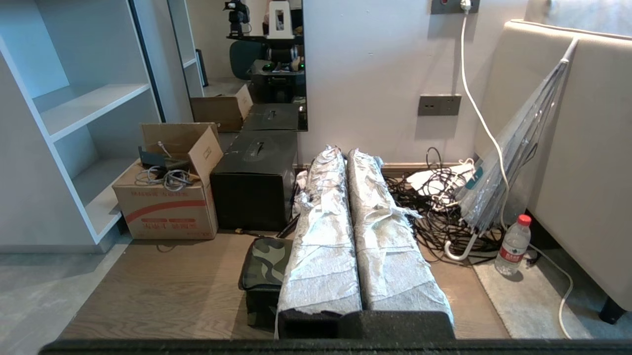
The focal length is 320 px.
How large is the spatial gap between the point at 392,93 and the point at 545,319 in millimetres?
929

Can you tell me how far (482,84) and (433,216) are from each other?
0.59 metres

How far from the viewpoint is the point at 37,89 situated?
3.832ft

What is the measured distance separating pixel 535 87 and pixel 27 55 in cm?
172.8

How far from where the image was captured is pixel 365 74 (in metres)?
1.29

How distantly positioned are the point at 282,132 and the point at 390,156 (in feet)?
1.66

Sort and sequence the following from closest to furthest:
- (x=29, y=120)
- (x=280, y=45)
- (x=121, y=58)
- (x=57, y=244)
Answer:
(x=29, y=120), (x=57, y=244), (x=121, y=58), (x=280, y=45)

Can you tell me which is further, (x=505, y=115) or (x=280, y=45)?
(x=280, y=45)

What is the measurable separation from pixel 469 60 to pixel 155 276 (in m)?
1.39

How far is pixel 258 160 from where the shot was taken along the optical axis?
114.8cm

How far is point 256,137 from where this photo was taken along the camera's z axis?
4.323 ft

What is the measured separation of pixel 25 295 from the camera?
959 mm

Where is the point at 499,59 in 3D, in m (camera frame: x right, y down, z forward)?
(0.688, -0.459, 1.200)

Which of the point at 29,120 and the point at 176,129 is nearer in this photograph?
the point at 29,120

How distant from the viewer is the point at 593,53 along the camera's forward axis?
2.553ft

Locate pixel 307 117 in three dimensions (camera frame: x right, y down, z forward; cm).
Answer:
(-4.4, -27.1, 137.0)

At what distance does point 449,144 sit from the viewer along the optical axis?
1.44 m

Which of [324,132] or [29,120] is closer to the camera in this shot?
[29,120]

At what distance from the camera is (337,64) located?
126.6 cm

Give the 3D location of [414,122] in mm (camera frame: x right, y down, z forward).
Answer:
(420, -253, 1393)

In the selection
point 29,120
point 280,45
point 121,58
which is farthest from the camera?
point 280,45

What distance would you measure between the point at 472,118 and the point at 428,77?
0.913 feet

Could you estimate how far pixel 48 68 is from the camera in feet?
3.96
